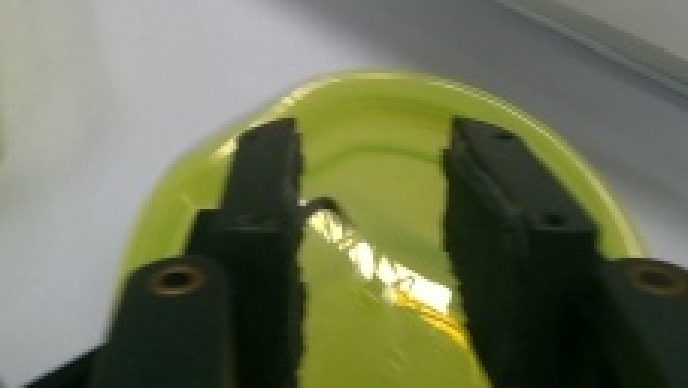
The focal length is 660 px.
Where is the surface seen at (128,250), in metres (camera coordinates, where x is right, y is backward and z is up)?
(-0.069, -0.210, -0.018)

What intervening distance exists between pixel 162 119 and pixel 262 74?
4.1 cm

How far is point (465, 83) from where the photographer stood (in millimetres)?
225

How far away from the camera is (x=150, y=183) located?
0.747ft

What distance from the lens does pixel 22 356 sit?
0.675 ft

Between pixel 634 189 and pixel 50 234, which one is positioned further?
pixel 50 234

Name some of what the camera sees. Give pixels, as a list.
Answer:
- round lime-green container (380, 304)

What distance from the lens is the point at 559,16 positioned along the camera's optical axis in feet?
0.721

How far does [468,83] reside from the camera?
0.225m

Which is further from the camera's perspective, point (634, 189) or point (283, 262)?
point (634, 189)

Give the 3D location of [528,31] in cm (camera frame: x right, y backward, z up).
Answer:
(6.5, -23.2, 5.8)

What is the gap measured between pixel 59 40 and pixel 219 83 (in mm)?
80

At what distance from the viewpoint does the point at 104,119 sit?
0.800ft

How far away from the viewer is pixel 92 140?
240 millimetres

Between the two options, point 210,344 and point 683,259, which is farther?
point 683,259

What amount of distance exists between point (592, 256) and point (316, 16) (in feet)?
0.636

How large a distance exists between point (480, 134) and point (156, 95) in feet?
0.566

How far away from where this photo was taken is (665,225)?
193 mm
